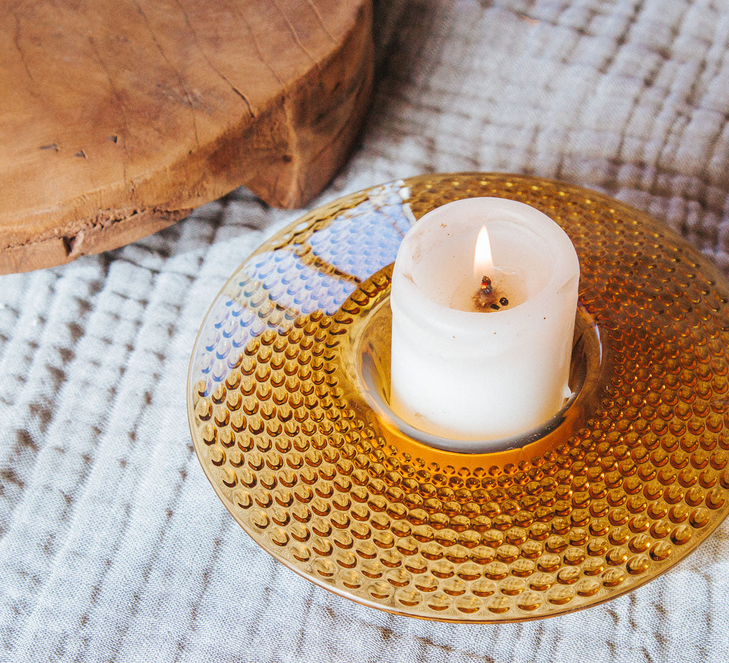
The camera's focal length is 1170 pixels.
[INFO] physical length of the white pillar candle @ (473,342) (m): 0.070
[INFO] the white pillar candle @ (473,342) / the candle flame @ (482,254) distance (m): 0.031
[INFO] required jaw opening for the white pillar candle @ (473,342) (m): 0.050
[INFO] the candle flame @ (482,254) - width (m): 0.005
